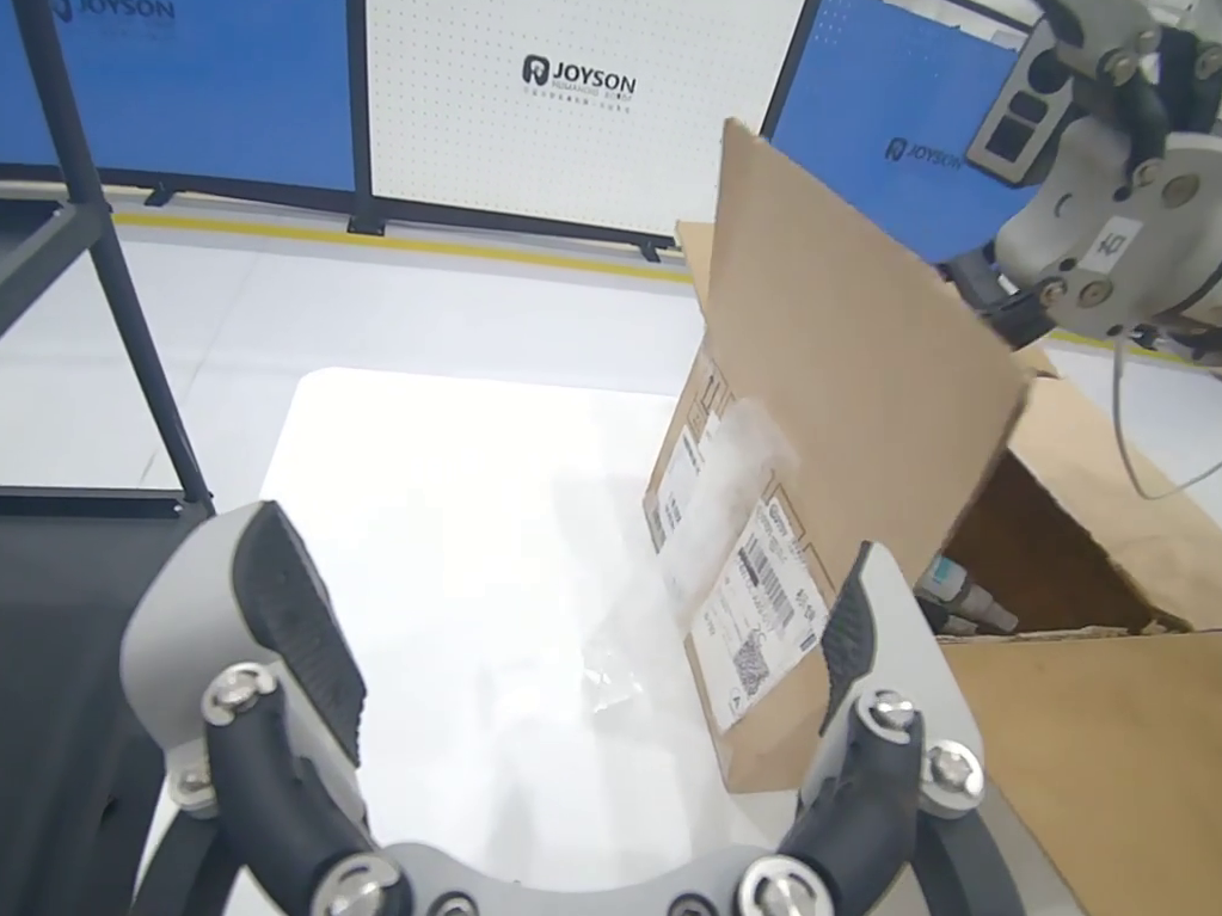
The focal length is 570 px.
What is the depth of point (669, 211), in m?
2.380
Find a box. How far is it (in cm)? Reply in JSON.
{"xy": [1150, 718], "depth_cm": 19.8}
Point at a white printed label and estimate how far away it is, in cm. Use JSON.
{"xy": [1118, 232], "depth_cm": 17.1}
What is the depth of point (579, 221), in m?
2.356
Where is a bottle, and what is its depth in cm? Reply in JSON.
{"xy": [944, 583], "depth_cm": 42.1}
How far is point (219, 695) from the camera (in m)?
0.072
